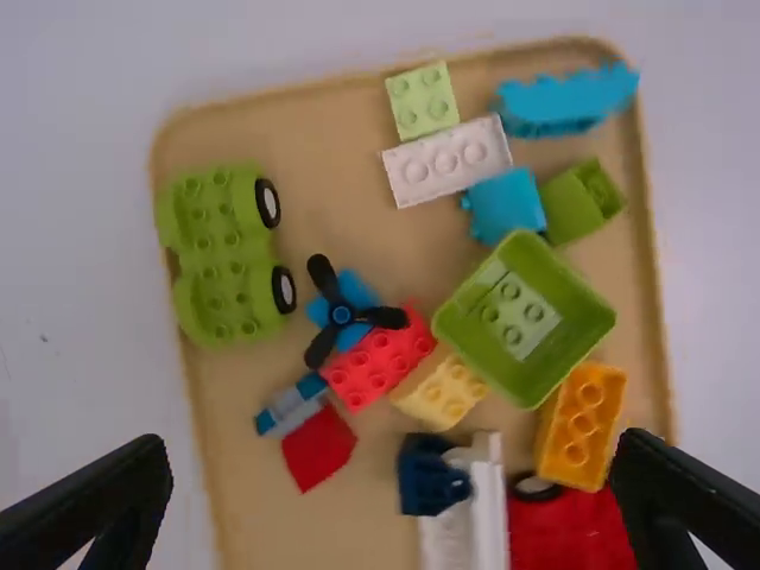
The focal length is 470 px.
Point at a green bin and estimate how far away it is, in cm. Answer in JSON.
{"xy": [483, 358], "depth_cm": 23.1}
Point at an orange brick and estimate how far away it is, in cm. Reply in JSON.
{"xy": [581, 424], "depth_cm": 24.4}
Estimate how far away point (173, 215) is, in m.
0.25
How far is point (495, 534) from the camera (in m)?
0.23
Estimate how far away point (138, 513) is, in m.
0.08
